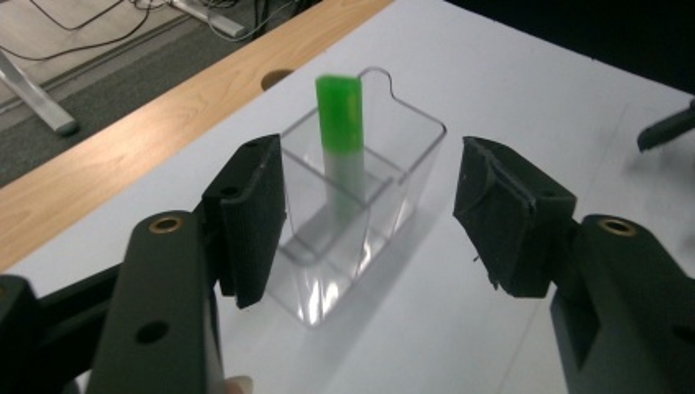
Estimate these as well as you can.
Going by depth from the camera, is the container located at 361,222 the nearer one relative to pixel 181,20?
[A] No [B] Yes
B
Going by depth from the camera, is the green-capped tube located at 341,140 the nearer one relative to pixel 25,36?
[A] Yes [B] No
A
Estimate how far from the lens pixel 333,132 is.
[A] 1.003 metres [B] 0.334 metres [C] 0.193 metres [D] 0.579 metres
C
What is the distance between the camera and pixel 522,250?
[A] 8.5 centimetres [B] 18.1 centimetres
A
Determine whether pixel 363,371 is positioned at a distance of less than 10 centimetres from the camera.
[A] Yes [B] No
B
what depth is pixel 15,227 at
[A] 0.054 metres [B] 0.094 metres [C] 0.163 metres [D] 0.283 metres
D
